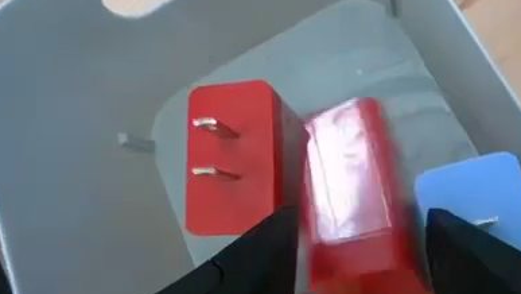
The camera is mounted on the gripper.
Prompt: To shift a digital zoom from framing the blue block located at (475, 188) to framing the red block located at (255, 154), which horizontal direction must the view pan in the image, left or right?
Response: left

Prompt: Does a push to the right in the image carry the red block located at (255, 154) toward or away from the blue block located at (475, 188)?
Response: toward

